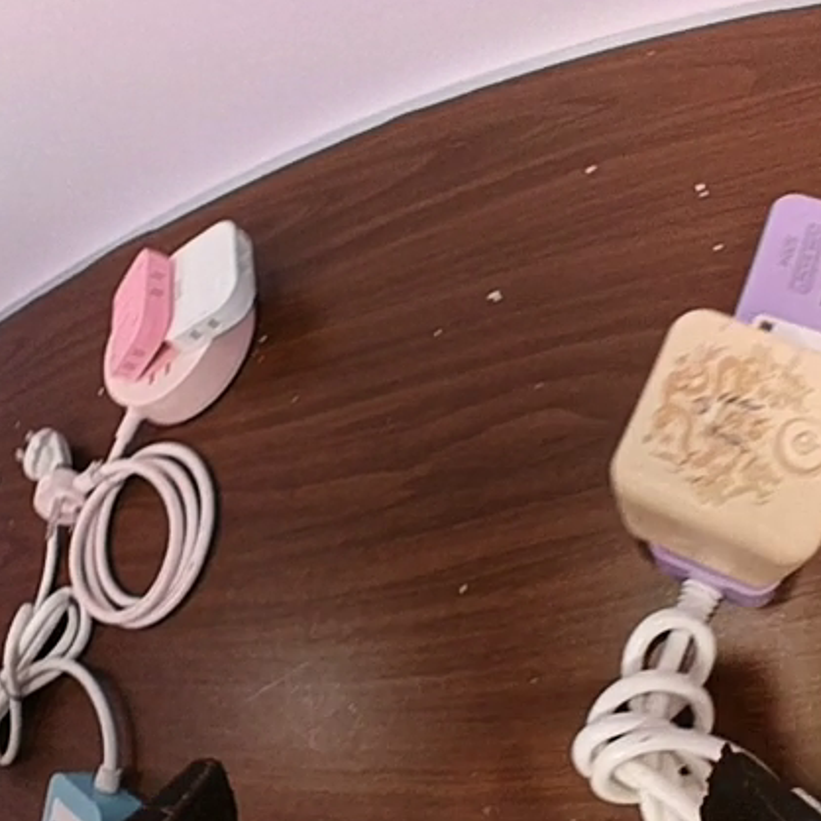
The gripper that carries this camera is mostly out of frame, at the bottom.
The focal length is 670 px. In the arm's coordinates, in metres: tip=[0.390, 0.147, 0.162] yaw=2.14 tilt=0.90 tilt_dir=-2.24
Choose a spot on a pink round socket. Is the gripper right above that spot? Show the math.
Pink round socket: pixel (154, 344)
Spot straight below the gripper: (609, 757)
Error right in the picture ≈ -0.215 m
Error up in the picture ≈ 0.196 m
Picture right, in the arm's axes = (cos(yaw), sin(yaw)) = (cos(2.14), sin(2.14)) = (-0.539, 0.842)
Picture up, in the arm's axes = (-sin(yaw), cos(yaw)) = (-0.842, -0.539)
Move = error right × picture right + error up × picture up = -0.215 × (-0.539, 0.842) + 0.196 × (-0.842, -0.539) = (-0.049, -0.287) m
Goal = tip + move = (0.390, 0.147) + (-0.049, -0.287) = (0.341, -0.140) m
Length of the move = √((-0.049)² + (-0.287)²) = 0.291 m
Lined up (within 0.02 m)? 0.291 ≥ 0.02, so no
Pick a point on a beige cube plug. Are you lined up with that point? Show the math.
Beige cube plug: pixel (739, 444)
Spot straight below the gripper: (609, 757)
Error right in the picture ≈ 0.049 m
Error up in the picture ≈ 0.074 m
Picture right, in the arm's axes = (cos(yaw), sin(yaw)) = (cos(2.14), sin(2.14)) = (-0.539, 0.842)
Picture up, in the arm's axes = (-sin(yaw), cos(yaw)) = (-0.842, -0.539)
Move = error right × picture right + error up × picture up = 0.049 × (-0.539, 0.842) + 0.074 × (-0.842, -0.539) = (-0.089, 0.001) m
Goal = tip + move = (0.390, 0.147) + (-0.089, 0.001) = (0.301, 0.148) m
Length of the move = √((-0.089)² + 0.001²) = 0.089 m
Lined up (within 0.02 m)? 0.089 ≥ 0.02, so no
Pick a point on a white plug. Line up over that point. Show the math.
White plug: pixel (217, 275)
Spot straight below the gripper: (609, 757)
Error right in the picture ≈ -0.176 m
Error up in the picture ≈ 0.226 m
Picture right, in the arm's axes = (cos(yaw), sin(yaw)) = (cos(2.14), sin(2.14)) = (-0.539, 0.842)
Picture up, in the arm's axes = (-sin(yaw), cos(yaw)) = (-0.842, -0.539)
Move = error right × picture right + error up × picture up = -0.176 × (-0.539, 0.842) + 0.226 × (-0.842, -0.539) = (-0.095, -0.270) m
Goal = tip + move = (0.390, 0.147) + (-0.095, -0.270) = (0.295, -0.123) m
Length of the move = √((-0.095)² + (-0.270)²) = 0.286 m
Lined up before the move (within 0.02 m)? 0.286 ≥ 0.02, so no
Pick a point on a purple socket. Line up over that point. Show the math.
Purple socket: pixel (810, 266)
Spot straight below the gripper: (609, 757)
Error right in the picture ≈ 0.094 m
Error up in the picture ≈ 0.164 m
Picture right, in the arm's axes = (cos(yaw), sin(yaw)) = (cos(2.14), sin(2.14)) = (-0.539, 0.842)
Picture up, in the arm's axes = (-sin(yaw), cos(yaw)) = (-0.842, -0.539)
Move = error right × picture right + error up × picture up = 0.094 × (-0.539, 0.842) + 0.164 × (-0.842, -0.539) = (-0.189, -0.009) m
Goal = tip + move = (0.390, 0.147) + (-0.189, -0.009) = (0.201, 0.138) m
Length of the move = √((-0.189)² + (-0.009)²) = 0.189 m
Lined up before the move (within 0.02 m)? 0.189 ≥ 0.02, so no
